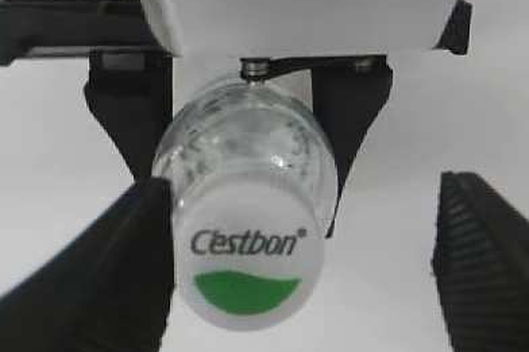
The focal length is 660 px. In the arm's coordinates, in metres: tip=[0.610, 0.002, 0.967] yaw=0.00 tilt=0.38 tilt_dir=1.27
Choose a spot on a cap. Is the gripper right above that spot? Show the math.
Cap: at (247, 266)
Going straight down, the gripper lands at: (299, 203)
Gap right in the picture ≈ -0.011 m
Gap up in the picture ≈ -0.012 m
Picture right, in the arm's axes = (cos(yaw), sin(yaw)) = (cos(0.00), sin(0.00)) = (1.000, 0.000)
Picture up, in the arm's axes = (-sin(yaw), cos(yaw)) = (0.000, 1.000)
Move = gap right × picture right + gap up × picture up = -0.011 × (1.000, 0.000) + (-0.012) × (0.000, 1.000) = (-0.011, -0.012) m
New position = tip + move = (0.610, 0.002) + (-0.011, -0.012) = (0.599, -0.010) m
Distance to move = √((-0.011)² + (-0.012)²) = 0.016 m
Lined up (within 0.02 m)? 0.016 < 0.02, so yes
